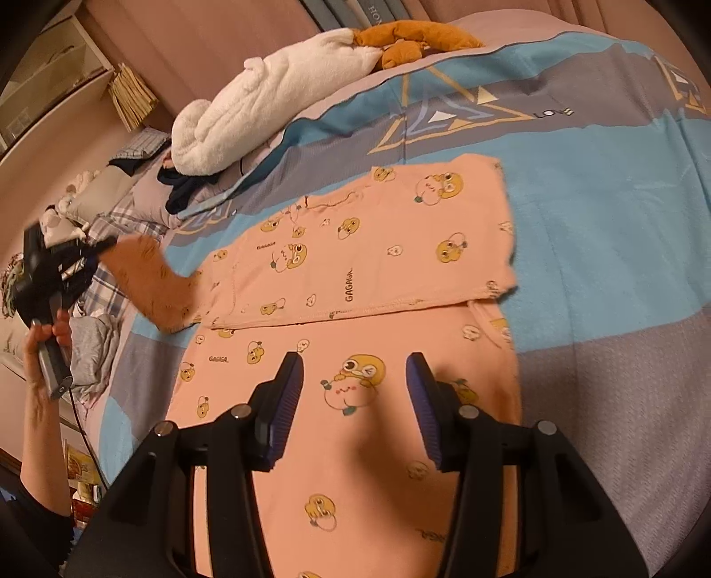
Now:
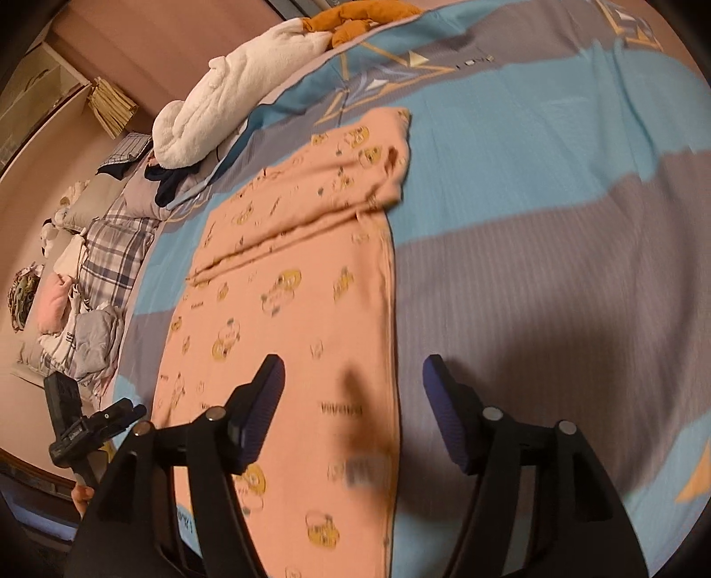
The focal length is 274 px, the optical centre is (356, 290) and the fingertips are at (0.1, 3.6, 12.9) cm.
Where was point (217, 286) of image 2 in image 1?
[248, 342]
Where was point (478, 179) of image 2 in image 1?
[598, 277]
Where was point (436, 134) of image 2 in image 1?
[539, 200]
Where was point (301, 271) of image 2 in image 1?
[385, 362]
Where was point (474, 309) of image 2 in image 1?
[606, 438]
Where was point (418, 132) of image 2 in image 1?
[517, 193]
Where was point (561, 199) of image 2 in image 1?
[672, 316]
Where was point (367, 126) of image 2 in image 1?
[459, 174]
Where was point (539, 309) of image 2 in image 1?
[652, 433]
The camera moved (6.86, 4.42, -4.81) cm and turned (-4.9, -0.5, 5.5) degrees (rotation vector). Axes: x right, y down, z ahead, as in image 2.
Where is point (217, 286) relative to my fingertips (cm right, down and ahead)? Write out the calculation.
Match in image 1: (248, 342)
Lens distortion: too large to triangulate
Depth by eye ≈ 30.1 cm
Right of the camera ≈ -16.9 cm
Down from the camera ≈ -0.6 cm
Offset = (right, down, depth) - fingertips = (-16.9, -0.6, 30.1) - (0.1, 3.6, 12.9) = (-17.0, -4.2, 17.2) cm
Between the fingers? no
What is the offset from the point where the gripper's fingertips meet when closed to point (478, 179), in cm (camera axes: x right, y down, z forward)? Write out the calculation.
Match in image 1: (598, 277)
Lens distortion: too large to triangulate
Depth by eye ≈ 16.5 cm
Right of the camera ≈ 8.4 cm
Down from the camera ≈ -7.7 cm
Offset = (right, down, depth) - fingertips = (8.4, -7.7, 16.5) - (0.1, 3.6, 12.9) = (8.3, -11.3, 3.6) cm
Between the fingers? no
